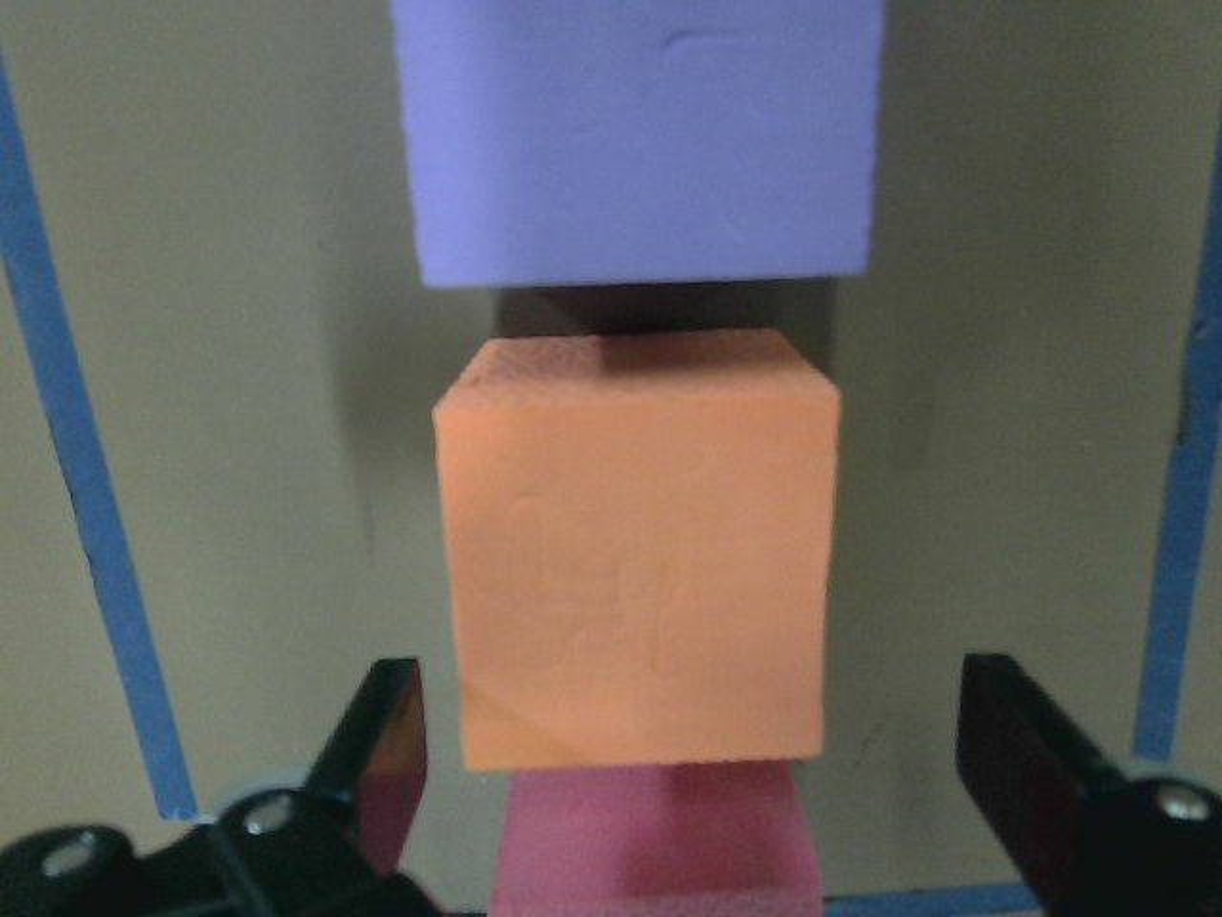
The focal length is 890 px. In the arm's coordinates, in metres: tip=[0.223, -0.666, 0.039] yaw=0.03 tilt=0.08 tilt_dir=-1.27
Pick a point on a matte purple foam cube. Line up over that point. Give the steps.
Matte purple foam cube: pixel (600, 142)
Spot straight below the gripper: (690, 672)
Gap right in the picture ≈ -0.013 m
Gap up in the picture ≈ 0.088 m
Picture right, in the arm's axes = (cos(yaw), sin(yaw)) = (cos(0.03), sin(0.03)) = (1.000, 0.030)
Picture up, in the arm's axes = (-sin(yaw), cos(yaw)) = (-0.030, 1.000)
Move = gap right * picture right + gap up * picture up = -0.013 * (1.000, 0.030) + 0.088 * (-0.030, 1.000) = (-0.016, 0.088) m
Target = tip + move = (0.223, -0.666) + (-0.016, 0.088) = (0.207, -0.578) m
Distance to move = sqrt((-0.016)^2 + 0.088^2) = 0.089 m
Lined up to begin with (within 0.02 m)? 0.089 >= 0.02, so no
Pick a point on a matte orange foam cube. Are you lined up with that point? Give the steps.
Matte orange foam cube: pixel (638, 486)
Spot straight below the gripper: (690, 672)
Gap right in the picture ≈ -0.009 m
Gap up in the picture ≈ 0.042 m
Picture right, in the arm's axes = (cos(yaw), sin(yaw)) = (cos(0.03), sin(0.03)) = (1.000, 0.030)
Picture up, in the arm's axes = (-sin(yaw), cos(yaw)) = (-0.030, 1.000)
Move = gap right * picture right + gap up * picture up = -0.009 * (1.000, 0.030) + 0.042 * (-0.030, 1.000) = (-0.010, 0.042) m
Target = tip + move = (0.223, -0.666) + (-0.010, 0.042) = (0.213, -0.624) m
Distance to move = sqrt((-0.010)^2 + 0.042^2) = 0.043 m
Lined up (within 0.02 m)? 0.043 >= 0.02, so no
